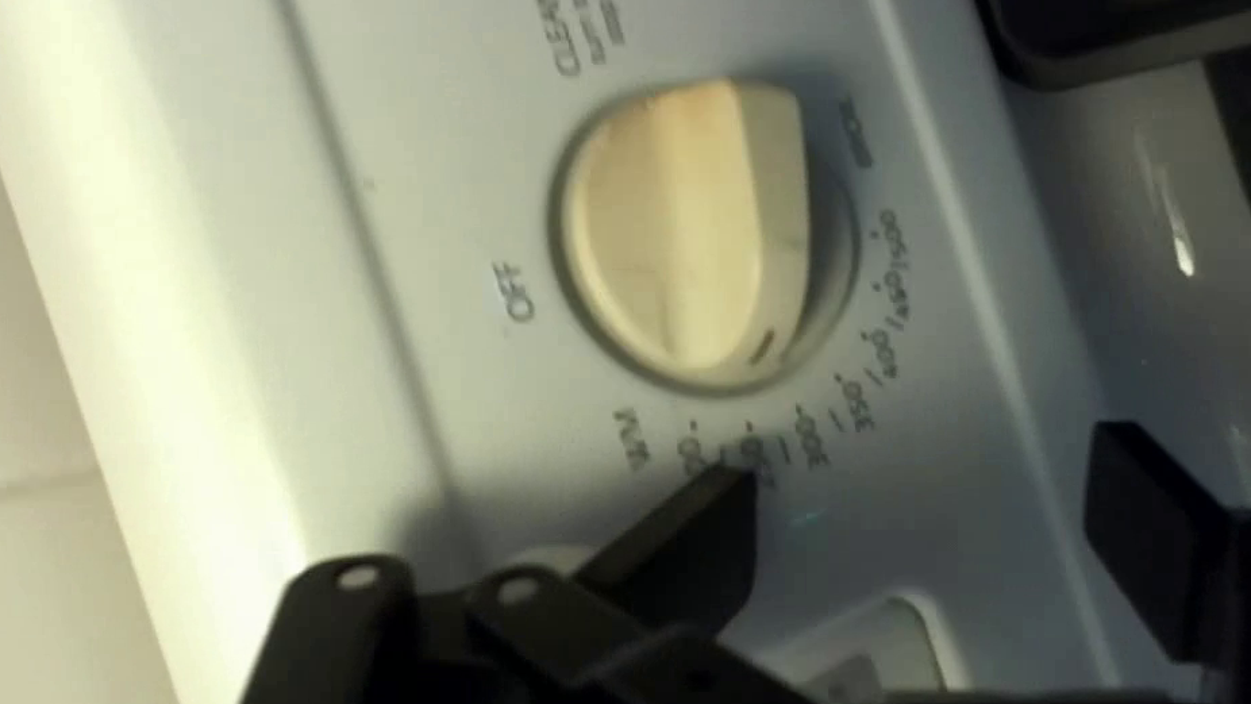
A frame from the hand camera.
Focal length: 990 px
To pick up the knob at pixel (686,181), how wide is it across? (Unit: centimeters)
approximately 3.8 centimeters
distance camera the knob at pixel (686,181)
(Unit: centimeters)
approximately 14.9 centimeters
